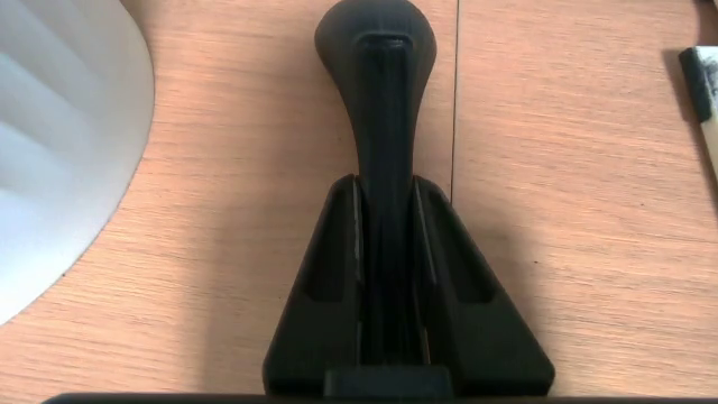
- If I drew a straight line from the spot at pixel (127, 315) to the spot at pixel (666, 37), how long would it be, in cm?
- My estimate is 22.8 cm.
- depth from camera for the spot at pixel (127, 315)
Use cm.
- Close to 11.1 cm.
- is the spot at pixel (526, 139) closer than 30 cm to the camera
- yes
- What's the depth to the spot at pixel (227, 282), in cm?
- Depth: 11.4 cm.
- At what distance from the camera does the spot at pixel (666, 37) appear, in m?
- 0.151 m from the camera.
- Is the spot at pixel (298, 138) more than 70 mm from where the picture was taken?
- yes
